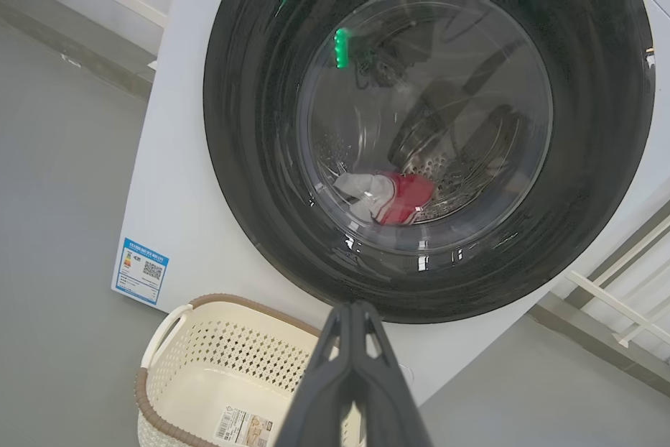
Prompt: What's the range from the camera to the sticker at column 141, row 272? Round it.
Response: Roughly 51 cm from the viewpoint.

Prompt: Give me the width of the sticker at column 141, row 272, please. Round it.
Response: Just about 6 cm.

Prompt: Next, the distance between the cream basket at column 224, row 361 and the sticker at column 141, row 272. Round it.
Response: Somewhere around 18 cm.

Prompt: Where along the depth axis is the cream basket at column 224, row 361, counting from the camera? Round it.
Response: 55 cm or so.

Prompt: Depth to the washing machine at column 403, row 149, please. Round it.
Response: About 46 cm from the camera.

